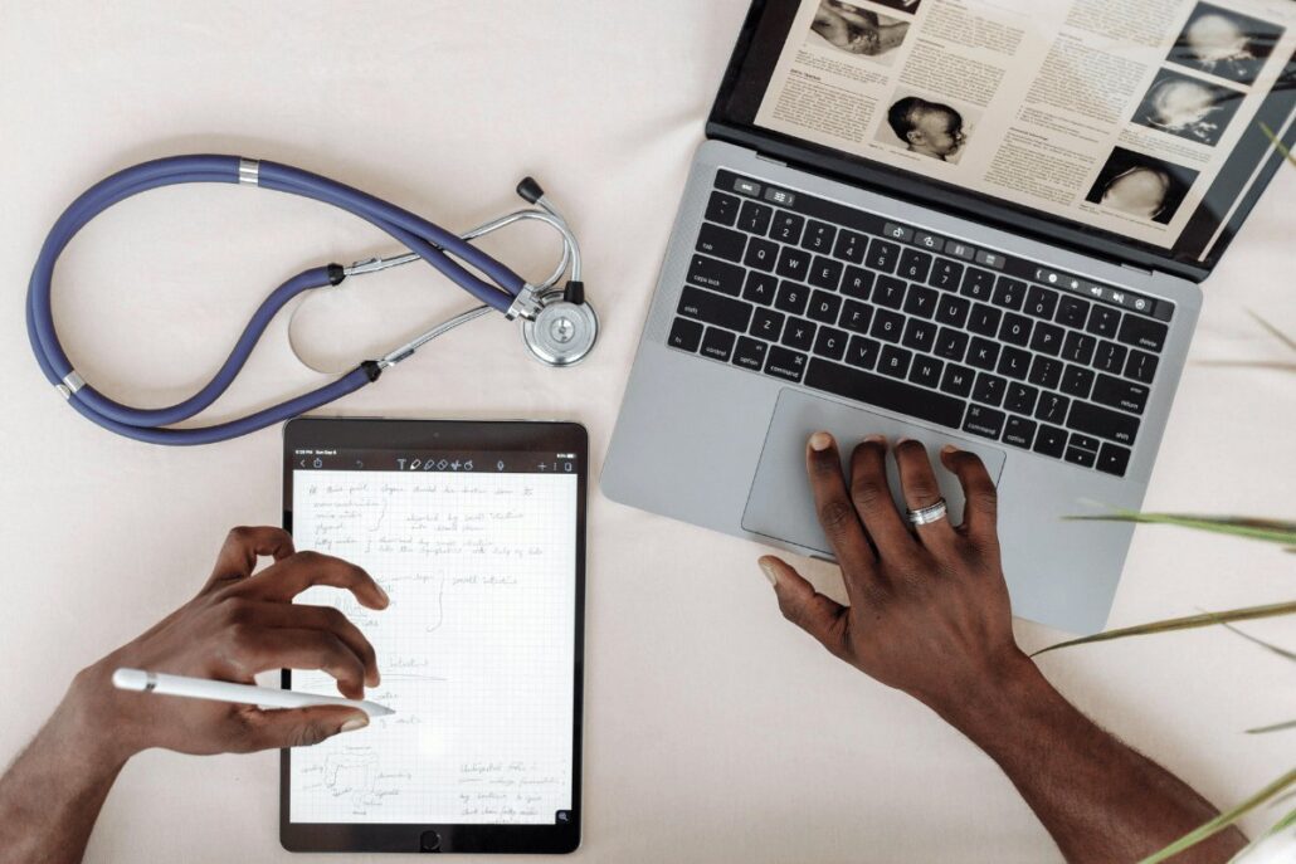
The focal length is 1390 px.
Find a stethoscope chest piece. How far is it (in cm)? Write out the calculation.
Pixel: (561, 333)
Edges: (525, 342), (598, 322)
Apparent span = sqrt((598 - 525)**2 + (342 - 322)**2) = 76 px
Actual span ~ 4.4 cm
Depth = focal length * actual span / apparent span = 1390 * 4.4 / 76 = 80.5 cm
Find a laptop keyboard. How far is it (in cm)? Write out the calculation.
Pixel: (920, 326)
Edges: (695, 259), (1150, 391)
Apparent span = sqrt((1150 - 695)**2 + (391 - 259)**2) = 474 px
Actual span ~ 27.5 cm
Depth = focal length * actual span / apparent span = 1390 * 27.5 / 474 = 80.6 cm
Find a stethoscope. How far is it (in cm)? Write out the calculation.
Pixel: (424, 242)
Edges: (28, 311), (579, 272)
Apparent span = sqrt((579 - 28)**2 + (311 - 272)**2) = 552 px
Actual span ~ 31.7 cm
Depth = focal length * actual span / apparent span = 1390 * 31.7 / 552 = 79.8 cm
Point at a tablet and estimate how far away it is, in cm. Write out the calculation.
Pixel: (447, 633)
Edges: (447, 423), (447, 850)
Apparent span = 850 - 423 = 427 px
Actual span ~ 25.0 cm
Depth = focal length * actual span / apparent span = 1390 * 25.0 / 427 = 81.4 cm
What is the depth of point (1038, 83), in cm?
75.6
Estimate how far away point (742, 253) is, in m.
0.80
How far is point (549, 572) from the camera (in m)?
0.82
